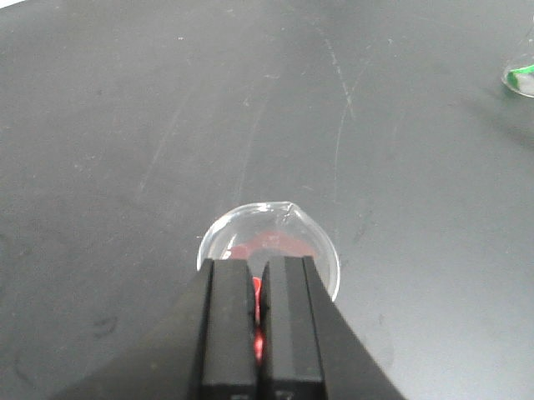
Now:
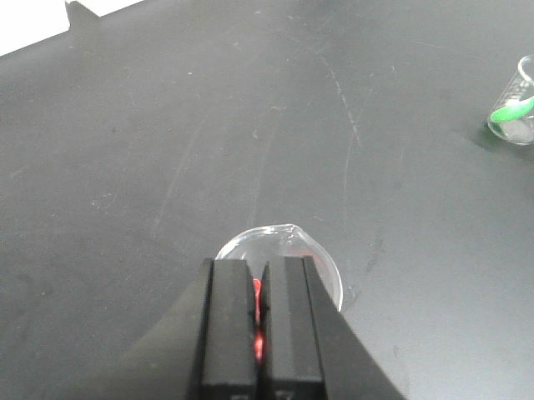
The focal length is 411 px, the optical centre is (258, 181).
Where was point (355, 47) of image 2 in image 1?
[353, 18]
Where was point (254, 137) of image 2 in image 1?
[246, 105]
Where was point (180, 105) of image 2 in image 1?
[170, 70]
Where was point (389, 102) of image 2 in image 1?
[385, 74]
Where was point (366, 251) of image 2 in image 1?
[355, 221]
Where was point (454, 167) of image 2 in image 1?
[448, 141]
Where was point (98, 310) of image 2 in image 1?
[77, 272]
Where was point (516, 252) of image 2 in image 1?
[507, 227]
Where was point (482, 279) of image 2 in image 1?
[471, 252]
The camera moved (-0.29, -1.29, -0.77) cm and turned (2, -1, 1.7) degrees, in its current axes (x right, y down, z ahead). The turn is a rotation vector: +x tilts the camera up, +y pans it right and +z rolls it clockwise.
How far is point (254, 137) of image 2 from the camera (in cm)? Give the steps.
In image 1: (246, 105)
Lens distortion: small
Without the rotation = (246, 105) rotated by (-2, 1, -1.7) degrees = (251, 120)
Shift in y = 120 - 137 = -17 px
Pixels from centre = 120 - 181 = -61 px
Depth = (focal length × move down - pixels from centre × move ahead) / shift = (411 × (-1.29) - (-61) × (-0.77)) / (-17) = (-530.19 - 46.97) / (-17) = -577.16 / (-17) = 34.0 cm
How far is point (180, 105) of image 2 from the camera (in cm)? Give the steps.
In image 1: (170, 70)
Lens distortion: small
Without the rotation = (170, 70) rotated by (-2, 1, -1.7) degrees = (175, 88)
Shift in y = 88 - 105 = -17 px
Pixels from centre = 88 - 181 = -93 px
Depth = (focal length × move down - pixels from centre × move ahead) / shift = (411 × (-1.29) - (-93) × (-0.77)) / (-17) = (-530.19 - 71.61) / (-17) = -601.8 / (-17) = 35.4 cm
